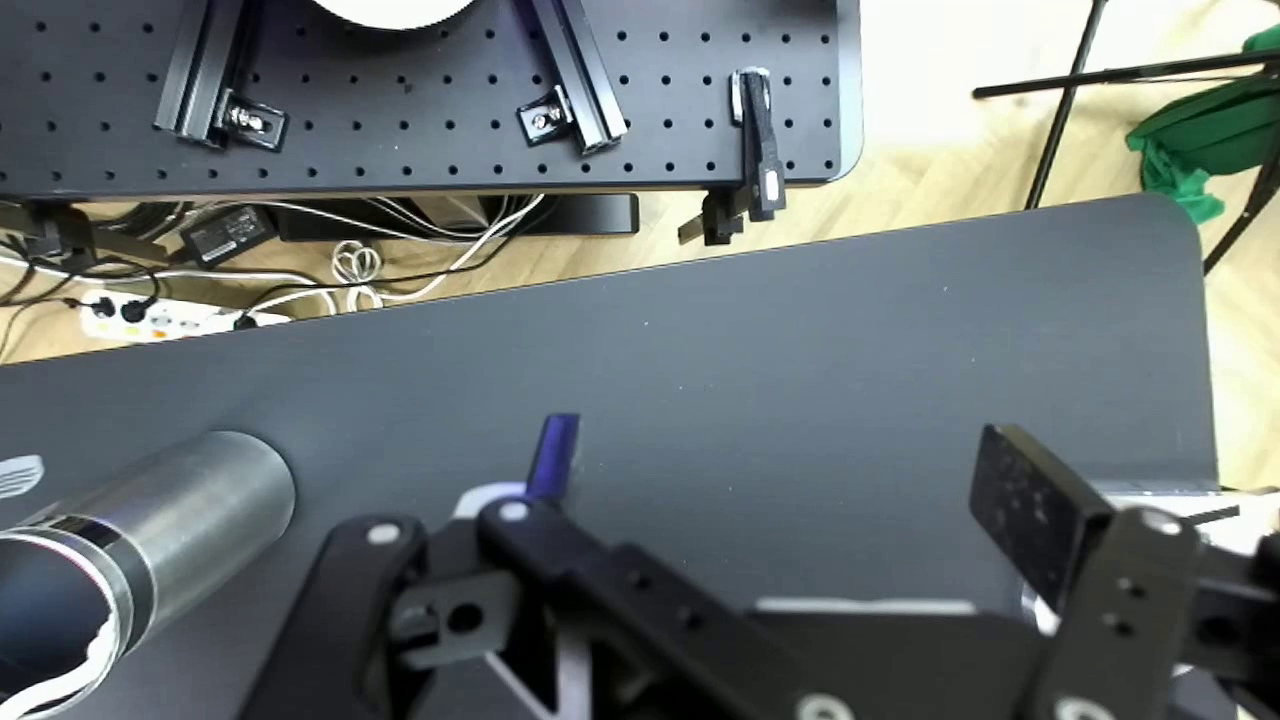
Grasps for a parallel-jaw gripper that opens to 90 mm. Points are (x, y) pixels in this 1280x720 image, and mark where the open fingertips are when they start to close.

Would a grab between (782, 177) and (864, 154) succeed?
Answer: No

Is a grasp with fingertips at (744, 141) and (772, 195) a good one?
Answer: No

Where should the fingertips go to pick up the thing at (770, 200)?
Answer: [[729, 148], [783, 143]]

